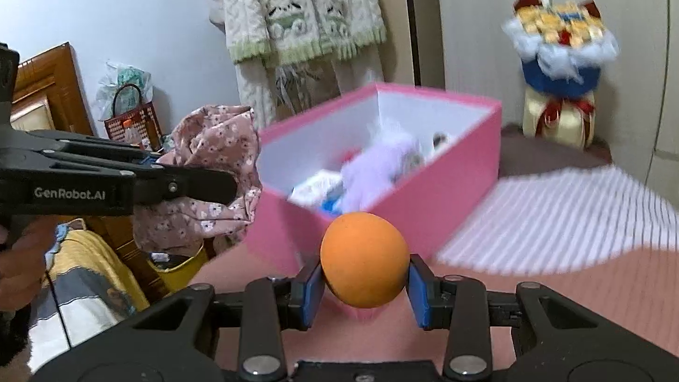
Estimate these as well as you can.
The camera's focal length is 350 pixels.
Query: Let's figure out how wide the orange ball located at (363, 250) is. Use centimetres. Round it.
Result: 3 centimetres
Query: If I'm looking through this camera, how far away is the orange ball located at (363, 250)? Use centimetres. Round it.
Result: 12 centimetres
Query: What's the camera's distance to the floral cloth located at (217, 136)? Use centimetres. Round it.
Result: 18 centimetres
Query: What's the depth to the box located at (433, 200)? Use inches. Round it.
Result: 12 inches
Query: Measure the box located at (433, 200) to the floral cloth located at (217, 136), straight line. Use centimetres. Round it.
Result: 20 centimetres
